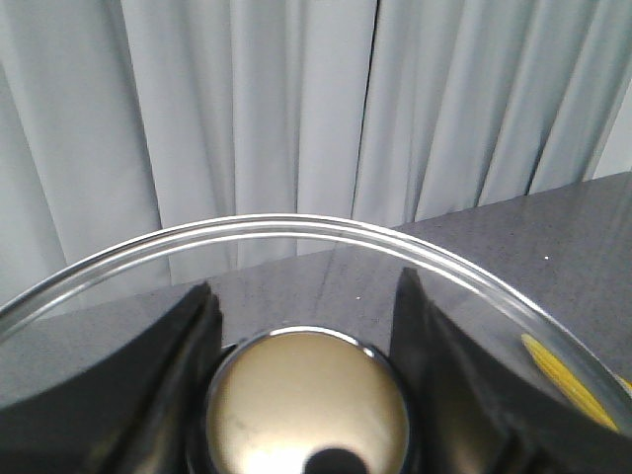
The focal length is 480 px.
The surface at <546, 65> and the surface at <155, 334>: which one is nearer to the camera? The surface at <155, 334>.
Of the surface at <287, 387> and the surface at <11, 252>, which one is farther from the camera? The surface at <11, 252>.
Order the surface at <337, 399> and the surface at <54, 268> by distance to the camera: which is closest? The surface at <337, 399>.
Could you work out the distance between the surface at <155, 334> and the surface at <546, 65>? 811 mm.
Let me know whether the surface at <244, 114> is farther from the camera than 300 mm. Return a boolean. True
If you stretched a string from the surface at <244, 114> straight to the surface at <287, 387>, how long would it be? 520 mm.
